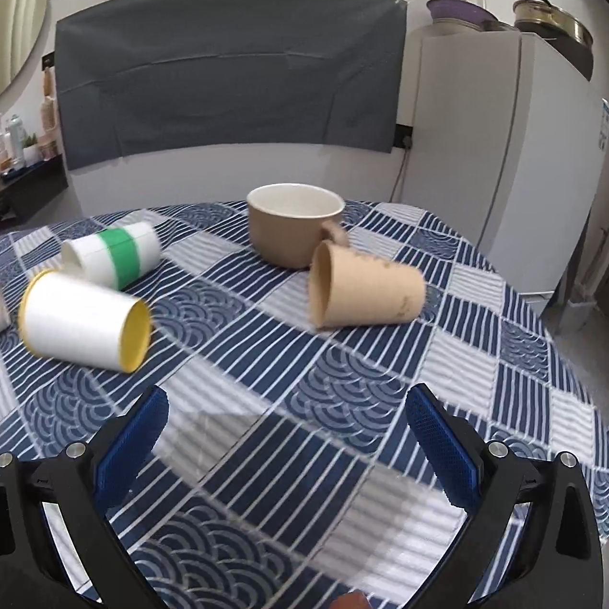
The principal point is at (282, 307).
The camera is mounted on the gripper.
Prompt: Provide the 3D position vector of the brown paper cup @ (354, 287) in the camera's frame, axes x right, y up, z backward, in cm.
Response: [5.2, 1.3, -21.0]

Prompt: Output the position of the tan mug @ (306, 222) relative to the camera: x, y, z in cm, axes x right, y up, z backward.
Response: [2.2, 7.5, -26.1]

